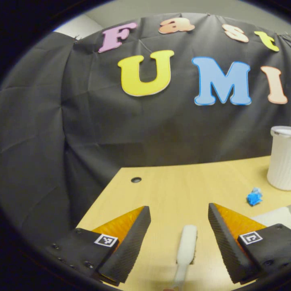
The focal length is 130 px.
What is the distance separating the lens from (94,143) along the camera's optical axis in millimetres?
833

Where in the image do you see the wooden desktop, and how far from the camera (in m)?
[177,190], 0.532 m

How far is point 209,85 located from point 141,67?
42.7cm

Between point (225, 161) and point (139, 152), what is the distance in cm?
57.4

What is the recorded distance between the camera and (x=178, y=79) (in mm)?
632

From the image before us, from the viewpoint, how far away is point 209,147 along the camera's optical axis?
2.368 feet

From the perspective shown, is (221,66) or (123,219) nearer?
(123,219)

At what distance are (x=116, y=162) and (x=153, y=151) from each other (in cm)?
27.0

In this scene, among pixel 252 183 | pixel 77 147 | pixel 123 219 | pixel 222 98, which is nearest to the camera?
pixel 123 219

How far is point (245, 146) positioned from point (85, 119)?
1.09 m

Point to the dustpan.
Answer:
(282,217)

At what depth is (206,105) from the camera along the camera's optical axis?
2.131 feet

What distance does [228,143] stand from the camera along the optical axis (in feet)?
2.23

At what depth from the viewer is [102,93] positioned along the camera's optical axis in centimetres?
73.3

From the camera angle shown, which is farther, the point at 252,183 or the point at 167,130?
the point at 167,130

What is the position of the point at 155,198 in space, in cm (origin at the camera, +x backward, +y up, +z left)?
(-49.2, -25.0, -3.4)

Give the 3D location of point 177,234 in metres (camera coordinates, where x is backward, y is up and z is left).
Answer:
(-0.285, -0.302, -0.072)

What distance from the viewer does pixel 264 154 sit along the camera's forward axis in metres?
0.64

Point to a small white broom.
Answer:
[185,254]

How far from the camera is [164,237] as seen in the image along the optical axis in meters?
0.28
